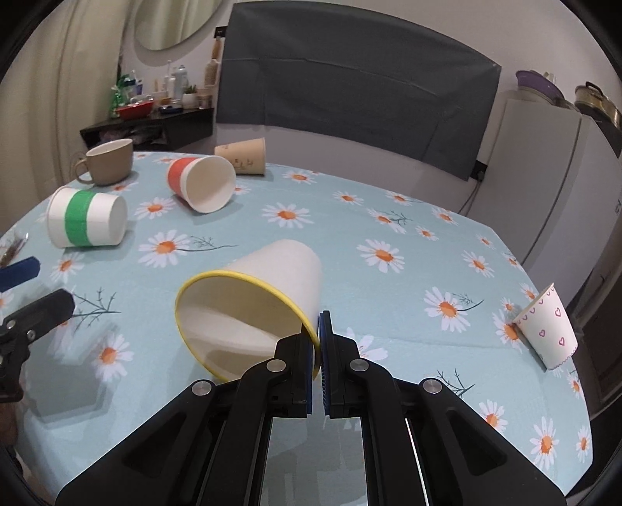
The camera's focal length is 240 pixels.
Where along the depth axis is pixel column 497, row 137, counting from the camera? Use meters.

0.705m

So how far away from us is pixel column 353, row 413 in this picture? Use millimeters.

66mm

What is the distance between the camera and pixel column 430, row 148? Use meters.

0.824m

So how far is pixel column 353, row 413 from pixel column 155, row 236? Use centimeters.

25.8cm

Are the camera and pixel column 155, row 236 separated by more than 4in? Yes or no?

Yes

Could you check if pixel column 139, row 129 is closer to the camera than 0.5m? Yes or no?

No

